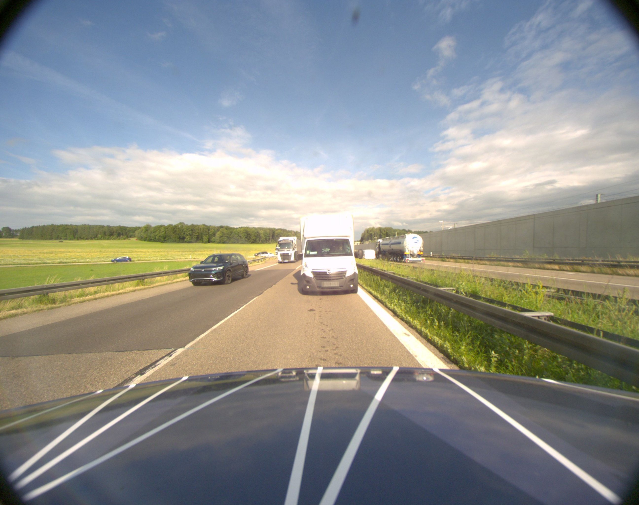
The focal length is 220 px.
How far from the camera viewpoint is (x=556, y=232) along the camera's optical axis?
23900mm

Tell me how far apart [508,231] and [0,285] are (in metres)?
60.5

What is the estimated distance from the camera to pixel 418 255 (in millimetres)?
26854

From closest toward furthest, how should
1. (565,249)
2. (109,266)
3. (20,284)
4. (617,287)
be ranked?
(617,287) < (565,249) < (20,284) < (109,266)

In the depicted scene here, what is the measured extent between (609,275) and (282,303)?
2116 cm

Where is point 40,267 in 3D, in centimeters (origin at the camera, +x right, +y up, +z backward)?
(-5859, -259, -4691)

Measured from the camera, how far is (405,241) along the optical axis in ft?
93.7

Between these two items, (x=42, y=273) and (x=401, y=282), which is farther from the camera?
(x=42, y=273)

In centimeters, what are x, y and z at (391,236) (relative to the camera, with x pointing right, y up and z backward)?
(1150, 303, -3663)

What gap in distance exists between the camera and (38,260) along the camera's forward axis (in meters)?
57.5

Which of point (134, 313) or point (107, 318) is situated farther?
point (134, 313)

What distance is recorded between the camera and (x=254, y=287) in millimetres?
10971

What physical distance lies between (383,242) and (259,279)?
29.4m

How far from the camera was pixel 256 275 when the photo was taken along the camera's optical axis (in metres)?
17.1

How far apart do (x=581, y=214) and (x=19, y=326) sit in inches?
1454

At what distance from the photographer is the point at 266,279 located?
14.2 m

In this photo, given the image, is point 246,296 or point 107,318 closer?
point 107,318

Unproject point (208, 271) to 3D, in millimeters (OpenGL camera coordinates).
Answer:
(-5427, -779, -10865)

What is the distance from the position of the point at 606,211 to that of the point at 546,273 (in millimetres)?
10841

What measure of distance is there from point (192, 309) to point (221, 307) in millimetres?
883

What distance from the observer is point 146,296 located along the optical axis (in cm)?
959

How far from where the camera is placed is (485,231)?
34.3 metres

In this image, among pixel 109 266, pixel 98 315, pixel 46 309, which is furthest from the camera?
pixel 109 266
